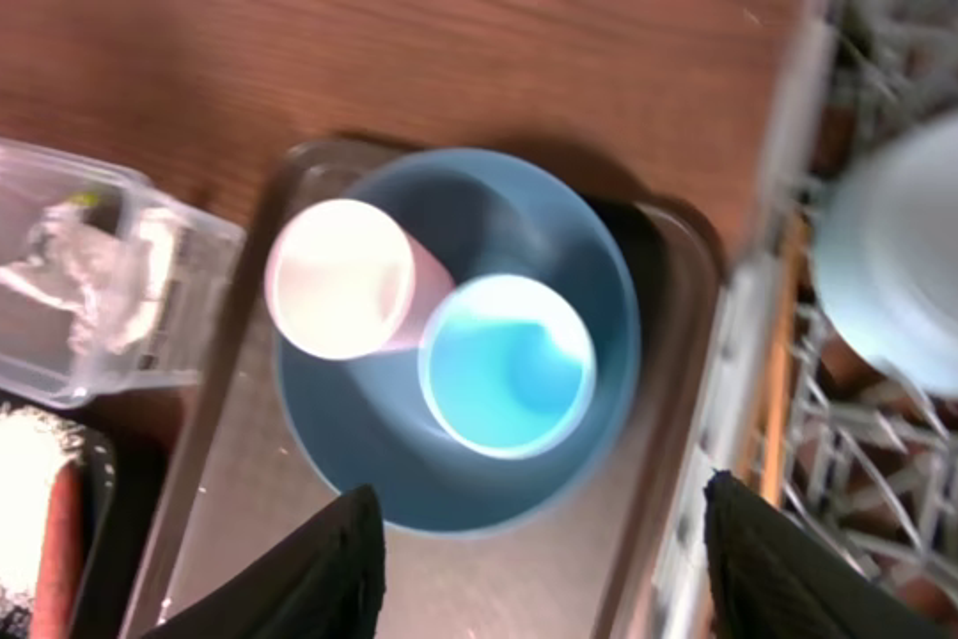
Prompt: Someone behind the camera has a finger on the small pink cup @ (357, 284). Should I tell them to slide it right or left to reach the light-blue cup @ (508, 361)?
a: left
b: right
Response: b

Prompt: If the arm must approach the small pink cup @ (357, 284) from the side without crossing over the light-blue cup @ (508, 361) in the image, should it come from the right or left?
a: left
b: right
Response: a

